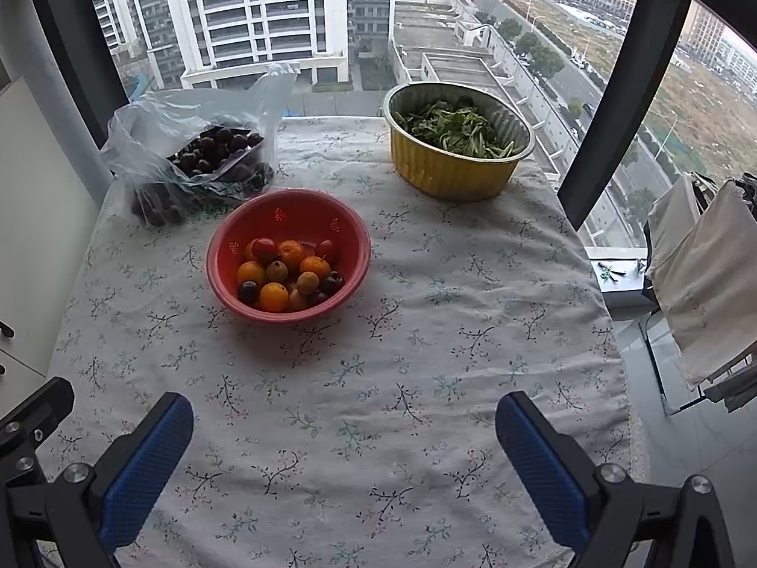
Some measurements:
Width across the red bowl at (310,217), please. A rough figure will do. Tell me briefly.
Side to side, the width of the red bowl at (310,217) is about 8 in.
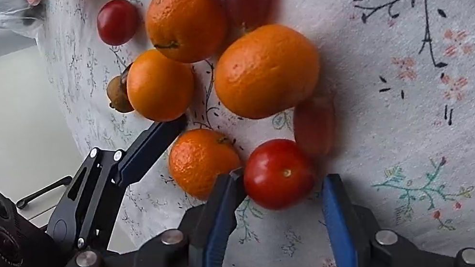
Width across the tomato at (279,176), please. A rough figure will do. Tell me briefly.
Side to side, the width of the tomato at (279,176) is about 1 in.
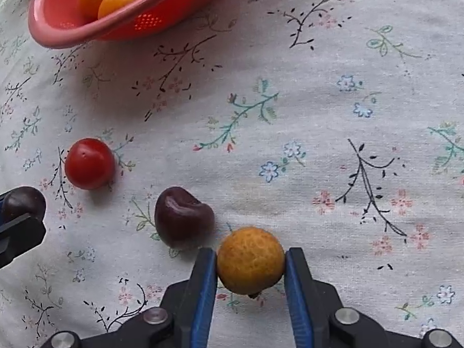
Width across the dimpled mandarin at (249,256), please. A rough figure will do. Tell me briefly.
Side to side, the width of the dimpled mandarin at (249,256) is about 1 in.
